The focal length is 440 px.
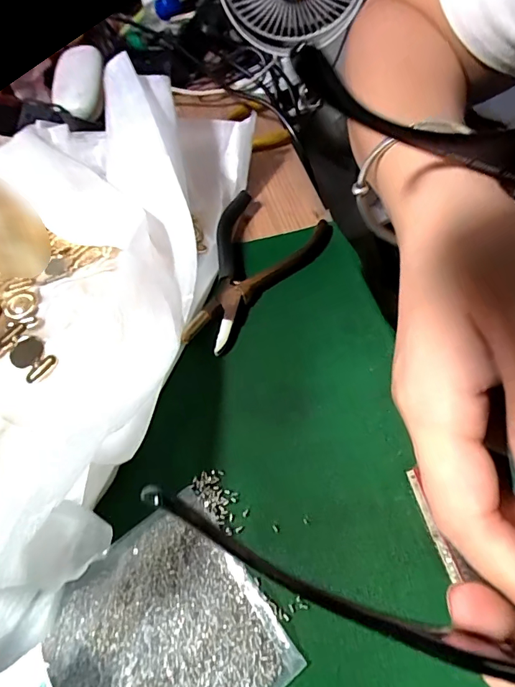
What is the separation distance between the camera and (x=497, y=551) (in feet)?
0.39

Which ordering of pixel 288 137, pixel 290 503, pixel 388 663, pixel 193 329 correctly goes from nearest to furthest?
1. pixel 388 663
2. pixel 290 503
3. pixel 193 329
4. pixel 288 137

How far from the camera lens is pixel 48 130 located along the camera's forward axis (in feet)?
1.14

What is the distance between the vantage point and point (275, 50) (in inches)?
21.55

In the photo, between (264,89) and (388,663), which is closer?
(388,663)

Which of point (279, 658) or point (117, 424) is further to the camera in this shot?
point (117, 424)

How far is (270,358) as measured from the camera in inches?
10.87

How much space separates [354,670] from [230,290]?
0.21 meters

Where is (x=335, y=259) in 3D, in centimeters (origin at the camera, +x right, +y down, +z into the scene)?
(5.7, -6.1, 31.9)

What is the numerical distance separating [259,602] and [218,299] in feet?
0.58

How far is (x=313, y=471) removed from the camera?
0.754 feet

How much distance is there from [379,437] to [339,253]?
0.479 ft

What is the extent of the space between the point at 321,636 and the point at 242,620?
3.4cm

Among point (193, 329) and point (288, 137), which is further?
point (288, 137)

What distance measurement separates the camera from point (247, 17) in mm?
521

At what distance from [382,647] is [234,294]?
0.678 ft

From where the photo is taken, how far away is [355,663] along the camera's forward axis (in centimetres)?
17.9

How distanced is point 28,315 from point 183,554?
18.2 centimetres

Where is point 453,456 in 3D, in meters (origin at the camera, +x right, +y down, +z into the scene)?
(0.055, 0.032, 0.123)

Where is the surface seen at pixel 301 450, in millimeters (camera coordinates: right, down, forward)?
(24, 58, 238)

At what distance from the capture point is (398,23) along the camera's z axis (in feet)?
0.75

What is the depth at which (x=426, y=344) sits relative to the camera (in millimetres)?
131

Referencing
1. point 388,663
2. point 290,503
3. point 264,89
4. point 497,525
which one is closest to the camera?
point 497,525
